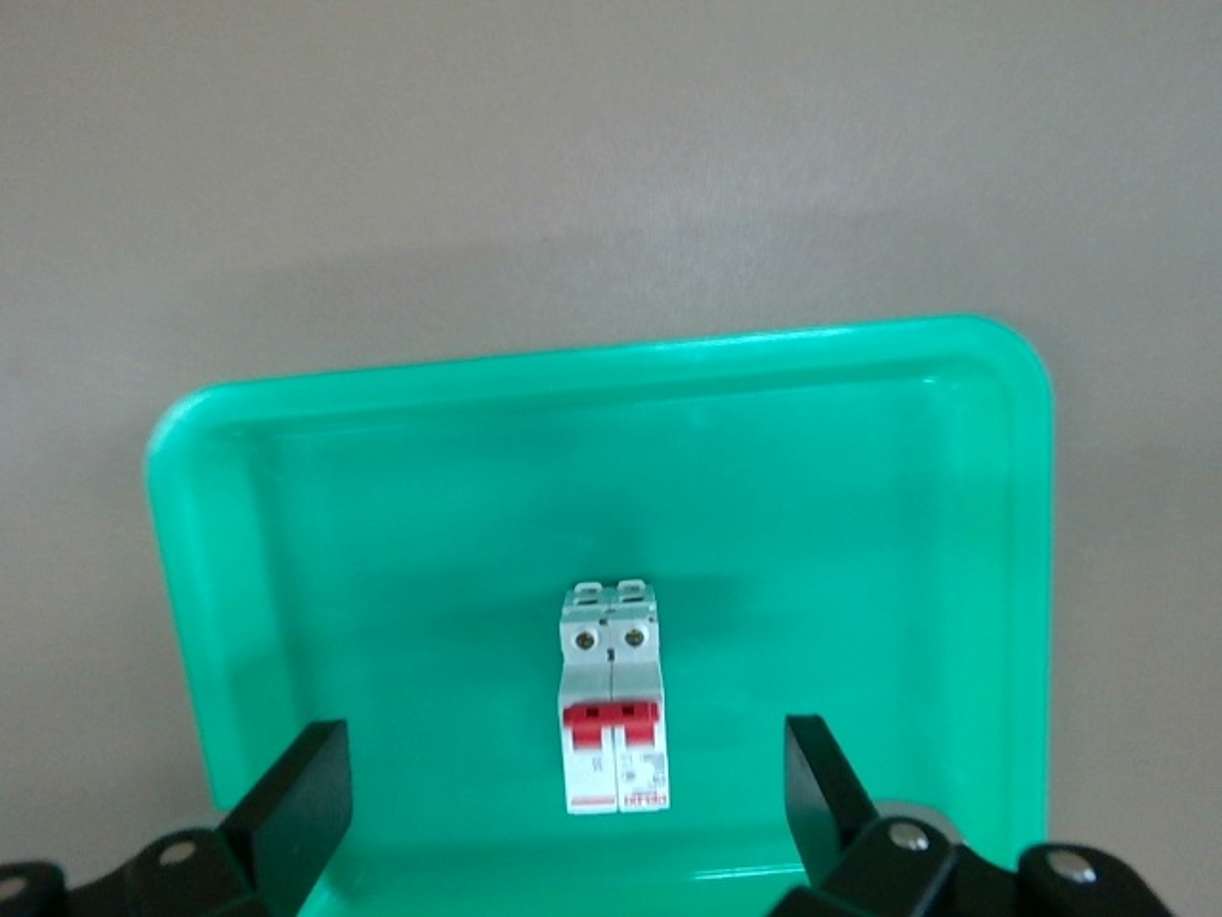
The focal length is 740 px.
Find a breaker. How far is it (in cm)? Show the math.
Pixel: (613, 702)
Endpoints: (605, 586), (617, 810)
Size in pixels = √((617 − 605)² + (810 − 586)²) = 224 px
True size ≈ 8.2 cm
Distance from the camera = focal length × true size / size in pixels = 740 × 8.2 / 224 = 27.1 cm
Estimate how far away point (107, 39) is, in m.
0.268
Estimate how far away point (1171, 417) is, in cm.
29.1
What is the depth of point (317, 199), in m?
0.278
